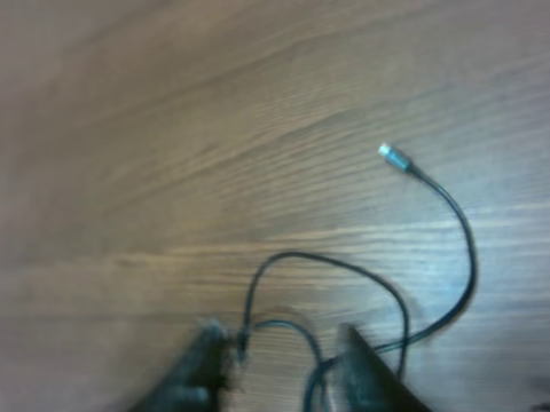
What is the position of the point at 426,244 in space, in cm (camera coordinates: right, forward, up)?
(12.9, 31.0, -3.2)

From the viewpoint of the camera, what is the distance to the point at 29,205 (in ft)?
2.01

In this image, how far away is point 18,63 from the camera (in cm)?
70.3

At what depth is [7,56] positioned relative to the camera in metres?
0.68

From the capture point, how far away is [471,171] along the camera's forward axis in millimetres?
304

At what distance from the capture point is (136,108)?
0.53 m

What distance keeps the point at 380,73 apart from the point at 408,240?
0.17m

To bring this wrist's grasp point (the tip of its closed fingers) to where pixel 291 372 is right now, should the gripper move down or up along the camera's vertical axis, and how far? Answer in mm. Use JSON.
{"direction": "down", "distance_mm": 120}

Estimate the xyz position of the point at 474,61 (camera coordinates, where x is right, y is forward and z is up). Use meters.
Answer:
(0.178, 0.321, 0.129)

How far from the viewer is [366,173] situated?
34.9 centimetres

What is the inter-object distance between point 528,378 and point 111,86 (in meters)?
0.62

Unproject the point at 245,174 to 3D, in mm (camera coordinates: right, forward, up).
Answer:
(-32, 416, 35)

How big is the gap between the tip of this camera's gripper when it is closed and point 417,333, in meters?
0.24

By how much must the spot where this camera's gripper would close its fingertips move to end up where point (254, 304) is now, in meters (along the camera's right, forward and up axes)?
(-0.023, 0.282, -0.066)

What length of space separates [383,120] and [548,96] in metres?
0.13

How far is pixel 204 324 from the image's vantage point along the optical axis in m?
0.40

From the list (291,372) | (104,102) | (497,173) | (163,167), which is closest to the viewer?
(497,173)

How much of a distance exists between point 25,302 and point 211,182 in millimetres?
364

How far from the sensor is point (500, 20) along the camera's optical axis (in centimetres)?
31.7

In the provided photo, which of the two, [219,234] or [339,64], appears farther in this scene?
[219,234]

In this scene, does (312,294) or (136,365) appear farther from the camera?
(136,365)

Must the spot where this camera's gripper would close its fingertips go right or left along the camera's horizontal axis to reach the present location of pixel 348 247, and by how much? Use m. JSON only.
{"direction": "right", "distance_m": 0.065}

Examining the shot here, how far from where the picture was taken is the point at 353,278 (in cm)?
33.4

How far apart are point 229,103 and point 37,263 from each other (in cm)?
38.7

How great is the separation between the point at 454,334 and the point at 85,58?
66.9 centimetres

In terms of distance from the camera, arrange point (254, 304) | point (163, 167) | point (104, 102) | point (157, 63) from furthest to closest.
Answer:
point (104, 102) → point (157, 63) → point (163, 167) → point (254, 304)

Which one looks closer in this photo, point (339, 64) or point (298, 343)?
point (298, 343)
